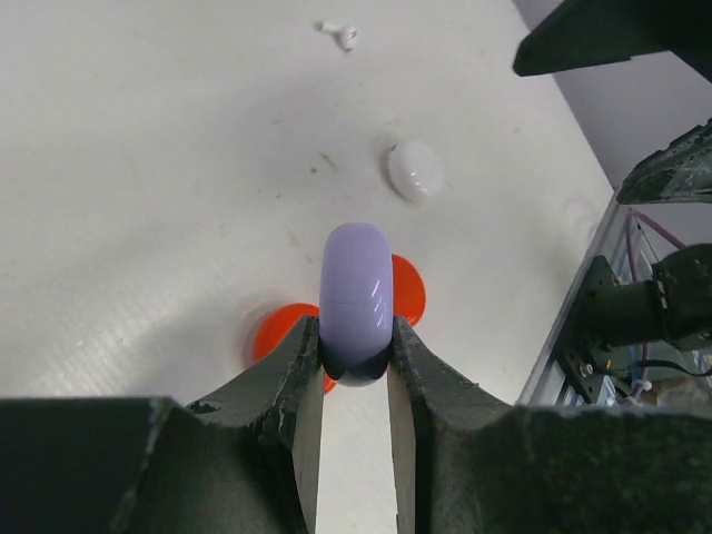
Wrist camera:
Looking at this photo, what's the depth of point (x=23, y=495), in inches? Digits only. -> 1.2
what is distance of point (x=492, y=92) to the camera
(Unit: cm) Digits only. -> 47.3
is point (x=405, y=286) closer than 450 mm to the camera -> yes
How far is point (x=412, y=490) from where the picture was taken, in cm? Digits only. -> 7.2
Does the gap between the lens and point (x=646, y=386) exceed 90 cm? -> no
